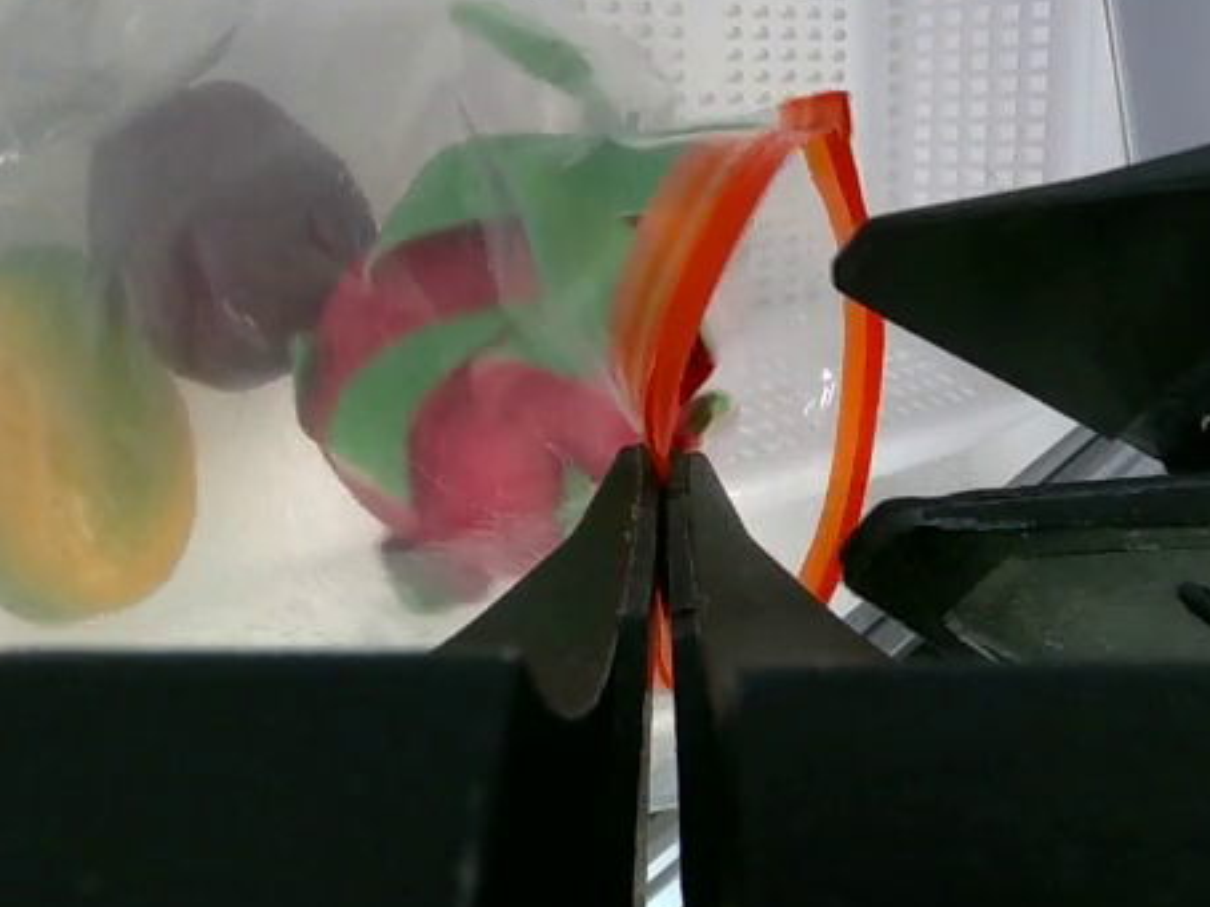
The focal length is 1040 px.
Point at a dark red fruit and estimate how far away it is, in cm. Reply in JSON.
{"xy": [230, 233], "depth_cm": 34.7}
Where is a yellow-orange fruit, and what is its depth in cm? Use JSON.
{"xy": [54, 441], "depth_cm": 30.6}
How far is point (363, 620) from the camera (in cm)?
40.0
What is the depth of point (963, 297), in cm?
18.2
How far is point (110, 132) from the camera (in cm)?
32.8
